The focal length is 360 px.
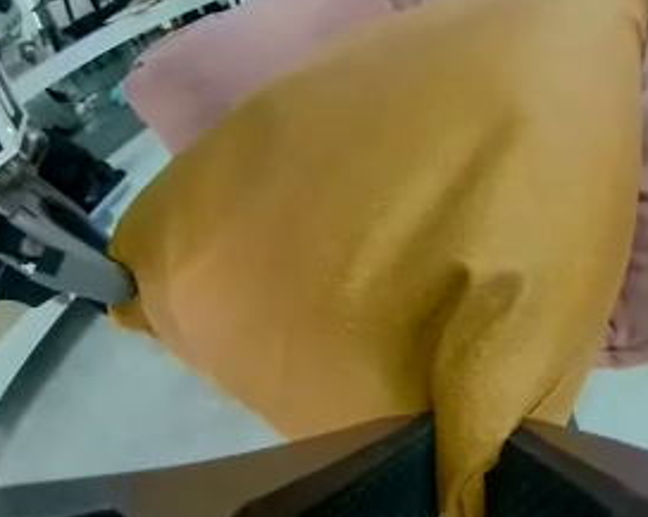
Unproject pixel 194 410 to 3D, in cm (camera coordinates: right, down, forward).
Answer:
(-28.6, 31.5, 77.2)

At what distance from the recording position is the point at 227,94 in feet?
1.33

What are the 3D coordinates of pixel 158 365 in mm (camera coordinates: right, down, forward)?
(-402, 249, 881)

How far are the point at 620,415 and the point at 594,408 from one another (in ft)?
0.16

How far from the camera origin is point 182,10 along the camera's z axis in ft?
3.14

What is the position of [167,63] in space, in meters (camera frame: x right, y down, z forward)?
(-0.185, -0.208, 0.385)

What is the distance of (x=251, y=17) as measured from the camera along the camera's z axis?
0.41 meters

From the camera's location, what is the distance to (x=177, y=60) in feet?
1.27

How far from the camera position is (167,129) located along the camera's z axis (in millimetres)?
414

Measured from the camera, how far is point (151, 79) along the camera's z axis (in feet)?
1.28

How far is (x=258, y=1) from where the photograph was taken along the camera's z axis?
1.402 ft

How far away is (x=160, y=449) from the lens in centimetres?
75.1

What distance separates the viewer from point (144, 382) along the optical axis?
868 millimetres
